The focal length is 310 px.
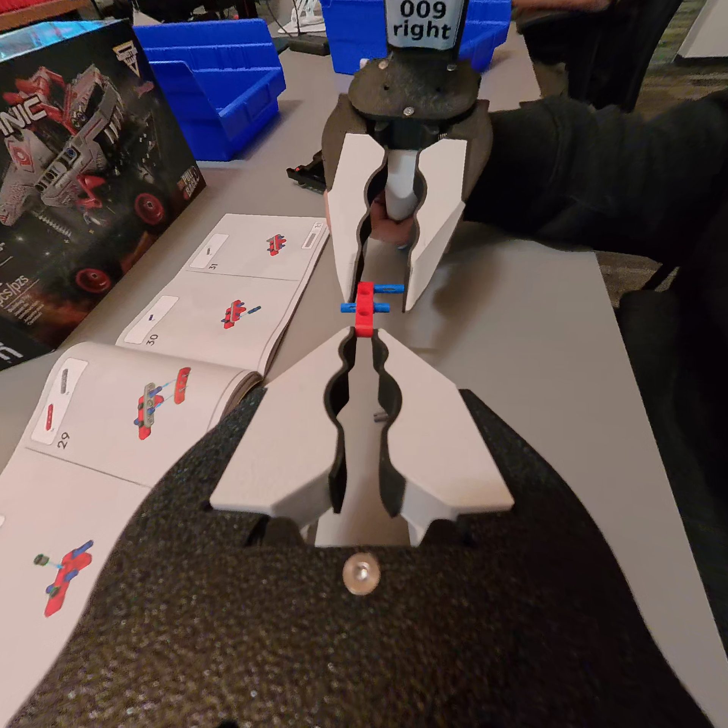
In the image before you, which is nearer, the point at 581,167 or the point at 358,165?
the point at 358,165

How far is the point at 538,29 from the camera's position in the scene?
0.739 metres

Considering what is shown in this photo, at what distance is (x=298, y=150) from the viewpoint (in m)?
0.424

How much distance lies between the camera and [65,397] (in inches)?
7.57

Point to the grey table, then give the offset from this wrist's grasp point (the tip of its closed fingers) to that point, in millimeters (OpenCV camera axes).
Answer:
(512, 354), offset (103, 8, 60)

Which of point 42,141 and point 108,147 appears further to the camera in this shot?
point 108,147

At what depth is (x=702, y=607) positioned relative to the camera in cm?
13.2

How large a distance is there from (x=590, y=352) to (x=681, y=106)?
0.676ft

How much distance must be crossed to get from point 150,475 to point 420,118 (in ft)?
0.825

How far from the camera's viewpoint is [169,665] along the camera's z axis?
0.134ft

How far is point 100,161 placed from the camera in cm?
25.8

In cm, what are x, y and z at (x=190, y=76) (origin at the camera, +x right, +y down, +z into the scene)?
(-19.1, -31.5, 33.5)

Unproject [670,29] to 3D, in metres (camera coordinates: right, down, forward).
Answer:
(2.931, -3.198, 2.916)

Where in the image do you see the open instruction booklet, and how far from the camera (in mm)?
[220, 299], 262 mm

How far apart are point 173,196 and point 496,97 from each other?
0.514 metres

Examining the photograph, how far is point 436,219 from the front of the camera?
0.156 metres

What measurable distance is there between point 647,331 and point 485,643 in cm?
29.5

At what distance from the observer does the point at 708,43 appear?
8.276 feet

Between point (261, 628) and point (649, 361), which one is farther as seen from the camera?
point (649, 361)
